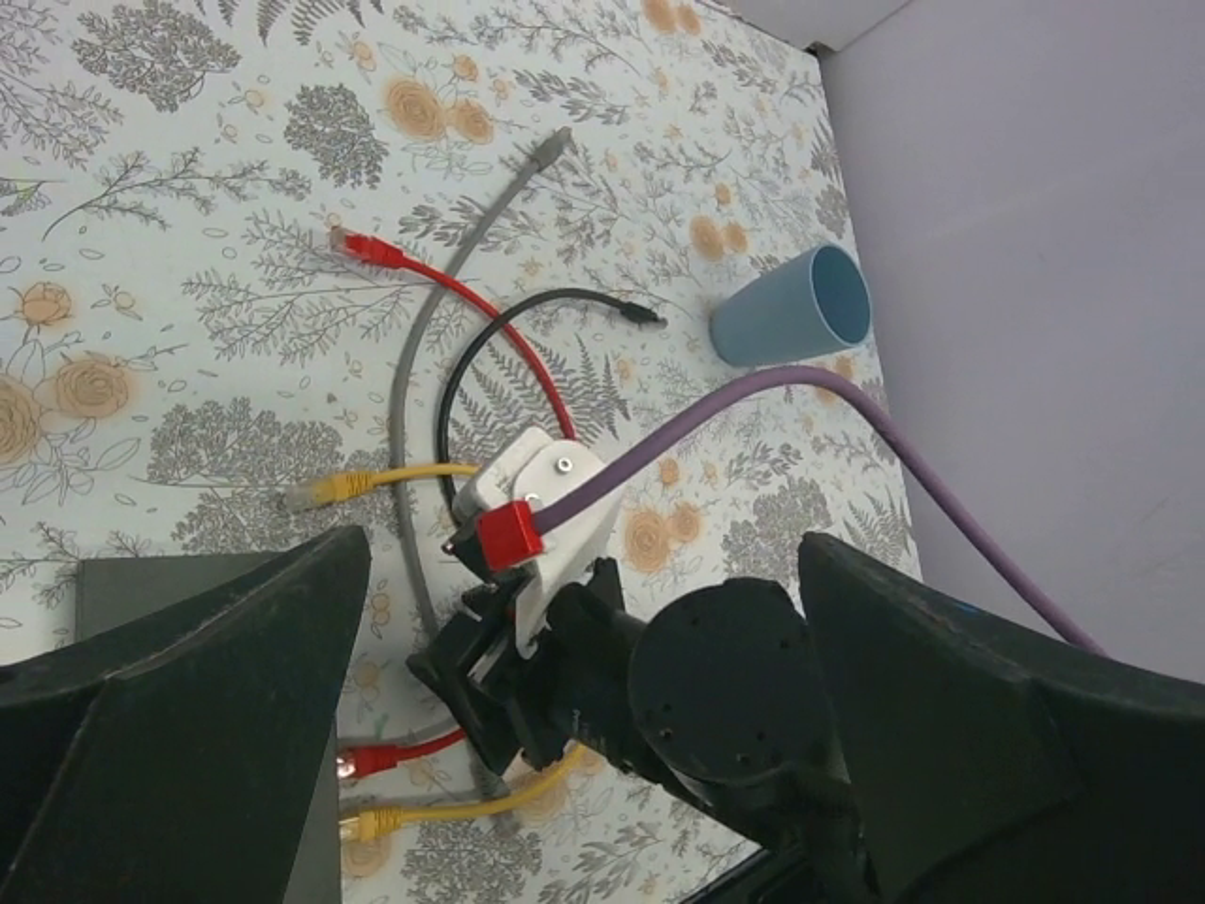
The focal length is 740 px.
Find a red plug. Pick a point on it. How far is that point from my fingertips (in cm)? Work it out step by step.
Where the fingertips would meet: pixel (581, 548), depth: about 14.9 cm
Red plug: pixel (358, 245), depth: about 40.1 cm
Ahead = object depth - fingertip depth = 40.1 - 14.9 = 25.2 cm
Right of the fingertips: about -12.3 cm
Down from the fingertips: about -13.4 cm
Total distance = sqrt(ahead^2 + right^2 + down^2) = sqrt(25.2^2 + (-12.3)^2 + (-13.4)^2) = 31.1 cm
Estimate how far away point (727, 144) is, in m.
0.655
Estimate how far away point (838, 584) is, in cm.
12.7
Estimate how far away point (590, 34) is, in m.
0.566
